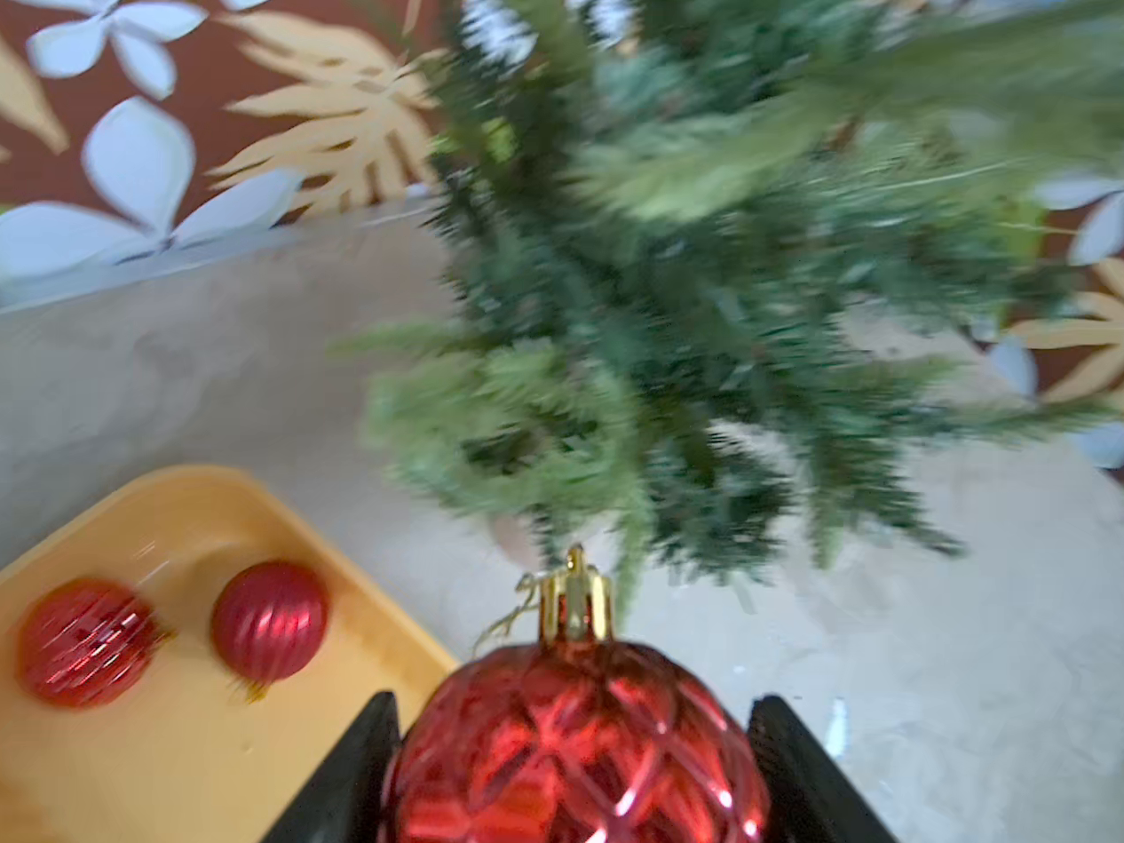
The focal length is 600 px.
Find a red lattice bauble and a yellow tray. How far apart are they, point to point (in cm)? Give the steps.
Red lattice bauble: at (577, 801), depth ≈ 6.3 cm
Yellow tray: at (86, 819), depth ≈ 28.3 cm
Gap across the image ≈ 27.6 cm
Depth gap = 28.3 - 6.3 = 22.0 cm
Straight-line distance = sqrt(gap across the image^2 + depth gap^2) = sqrt(27.6^2 + 22.0^2) = 35.3 cm
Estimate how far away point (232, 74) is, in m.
0.430
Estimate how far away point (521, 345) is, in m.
0.172
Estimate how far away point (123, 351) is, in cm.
41.5
